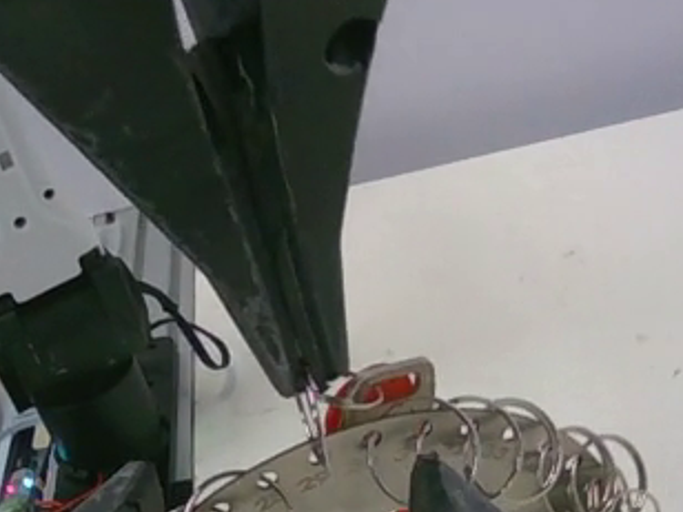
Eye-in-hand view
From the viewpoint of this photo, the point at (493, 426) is 0.191 metres away.
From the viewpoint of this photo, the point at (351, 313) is 0.626 metres away.
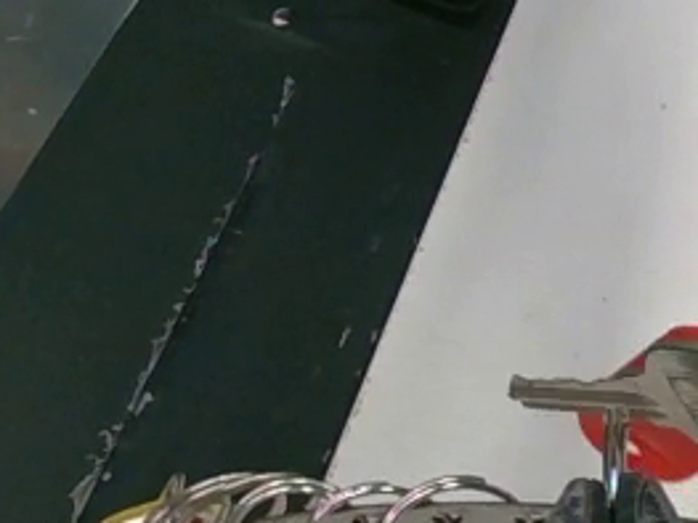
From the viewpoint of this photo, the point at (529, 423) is 0.373 metres away.
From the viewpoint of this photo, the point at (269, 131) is 0.432 metres away.
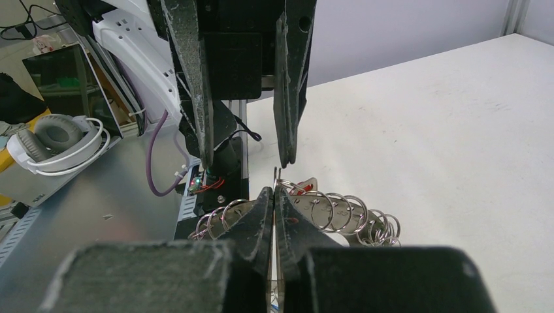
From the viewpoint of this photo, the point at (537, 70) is 0.561 metres away.
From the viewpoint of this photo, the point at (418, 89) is 0.607 metres away.
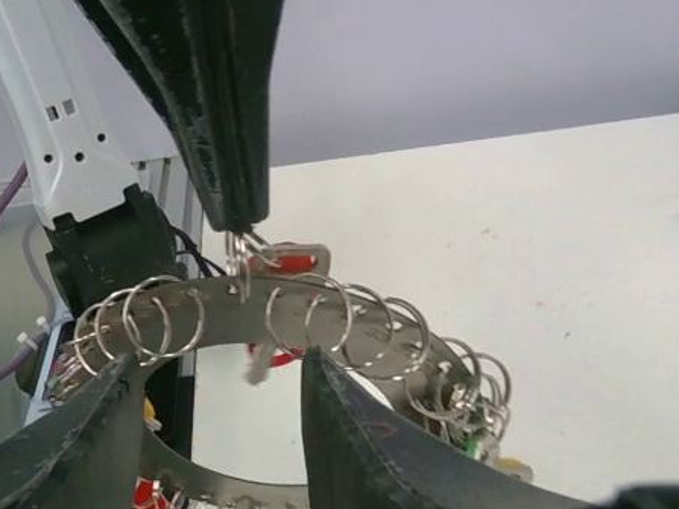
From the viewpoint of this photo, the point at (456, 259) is 0.574 metres away.
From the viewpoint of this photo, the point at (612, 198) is 0.635 metres away.
